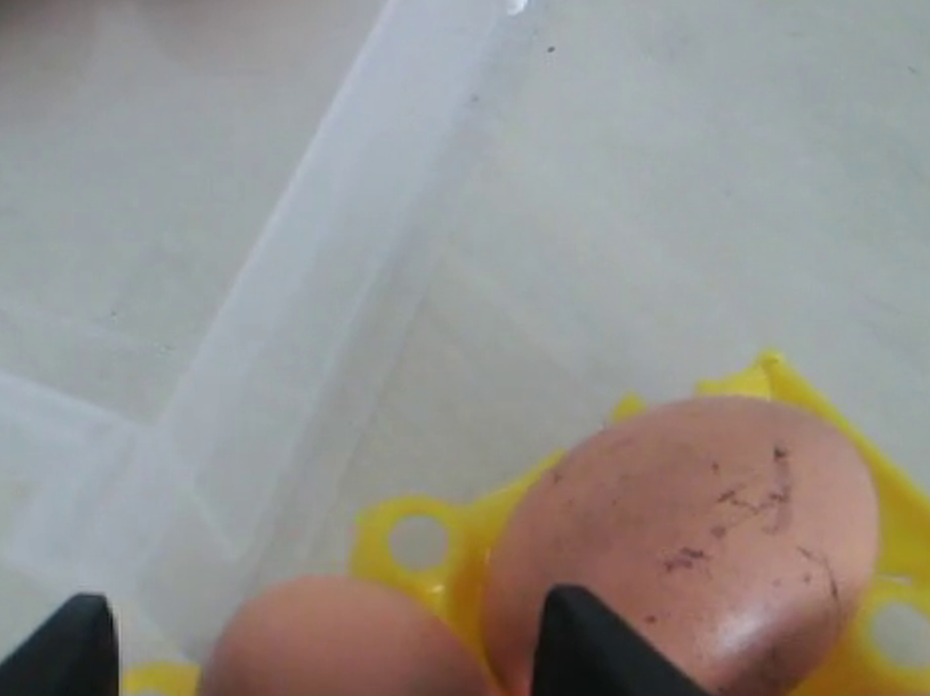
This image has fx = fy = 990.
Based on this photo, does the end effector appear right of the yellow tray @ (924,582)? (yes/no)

no

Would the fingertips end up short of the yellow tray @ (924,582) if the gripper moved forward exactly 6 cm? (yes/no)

no

